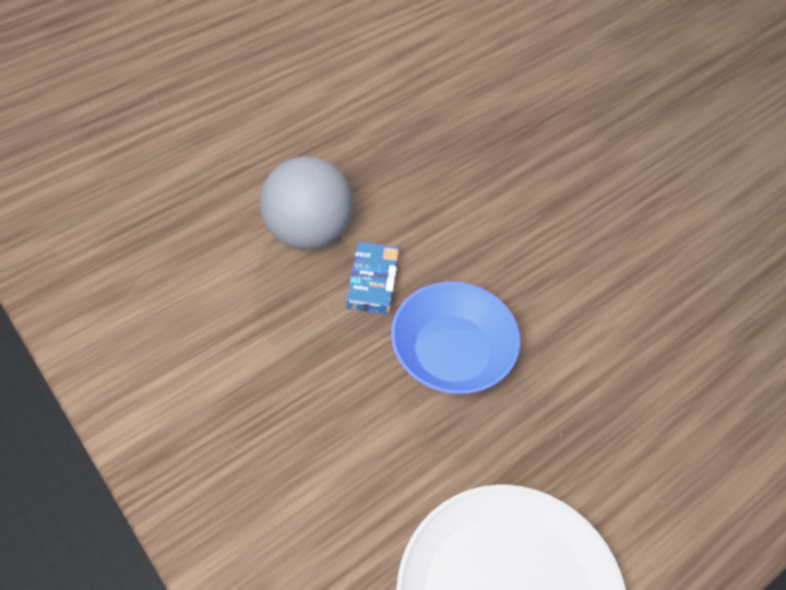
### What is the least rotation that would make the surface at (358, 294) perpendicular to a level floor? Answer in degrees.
89 deg

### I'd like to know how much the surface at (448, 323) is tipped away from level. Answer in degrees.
0 deg

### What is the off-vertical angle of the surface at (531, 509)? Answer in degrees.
63 deg

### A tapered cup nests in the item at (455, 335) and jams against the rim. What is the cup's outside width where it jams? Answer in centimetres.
8.2cm

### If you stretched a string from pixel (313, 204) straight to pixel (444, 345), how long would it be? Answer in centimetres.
13.2cm

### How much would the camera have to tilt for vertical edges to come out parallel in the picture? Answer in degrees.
56 deg

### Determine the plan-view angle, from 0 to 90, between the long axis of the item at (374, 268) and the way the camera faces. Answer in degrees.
3 deg

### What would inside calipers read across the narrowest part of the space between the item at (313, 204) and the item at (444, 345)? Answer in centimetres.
6.9cm

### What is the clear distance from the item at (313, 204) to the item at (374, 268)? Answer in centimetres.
1.3cm

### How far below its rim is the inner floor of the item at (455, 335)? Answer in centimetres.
1.8cm

